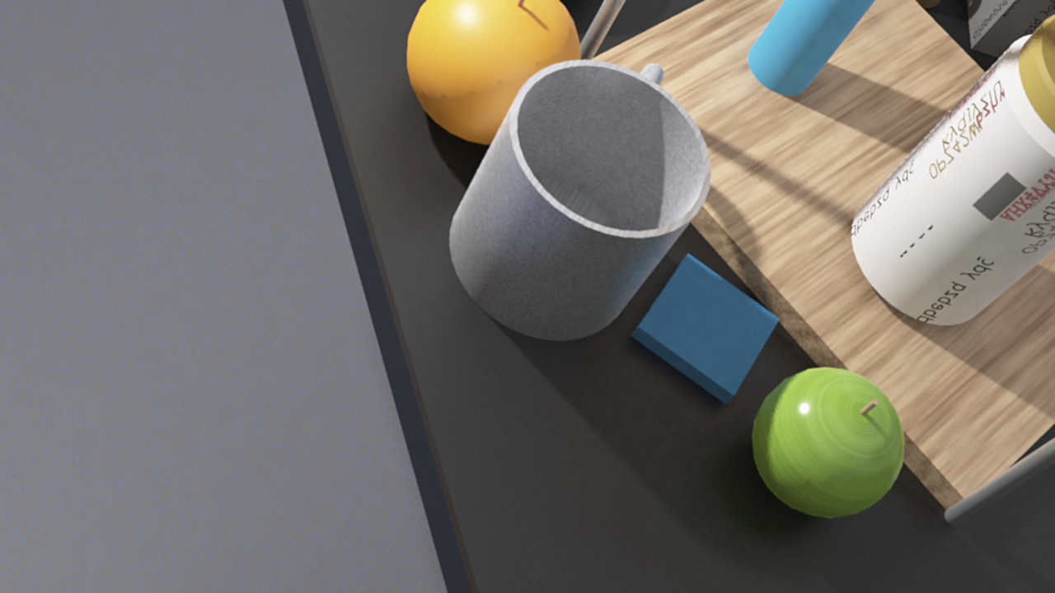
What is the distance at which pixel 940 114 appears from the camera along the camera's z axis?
77.0cm

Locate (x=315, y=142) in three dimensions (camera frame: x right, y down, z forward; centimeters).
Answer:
(-24.2, -17.5, 162.9)

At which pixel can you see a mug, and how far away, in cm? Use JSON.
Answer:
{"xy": [596, 172], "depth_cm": 66.0}

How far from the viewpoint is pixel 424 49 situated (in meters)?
0.628

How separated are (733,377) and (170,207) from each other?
3.311 ft

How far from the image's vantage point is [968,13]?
84.3cm

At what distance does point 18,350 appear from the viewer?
54.69 inches

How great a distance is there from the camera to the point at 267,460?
1.416 m

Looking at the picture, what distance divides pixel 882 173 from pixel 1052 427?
152 millimetres

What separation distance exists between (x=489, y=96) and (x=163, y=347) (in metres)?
0.901

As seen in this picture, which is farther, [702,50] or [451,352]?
[702,50]

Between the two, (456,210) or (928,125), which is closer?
(456,210)

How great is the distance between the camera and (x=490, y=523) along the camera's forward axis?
577 millimetres

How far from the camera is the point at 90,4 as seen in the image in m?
1.623

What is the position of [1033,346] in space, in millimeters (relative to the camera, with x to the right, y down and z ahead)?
(250, 25, 706)

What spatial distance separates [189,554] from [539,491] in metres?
0.834

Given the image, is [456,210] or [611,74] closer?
[611,74]

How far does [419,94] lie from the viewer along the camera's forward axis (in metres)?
0.643
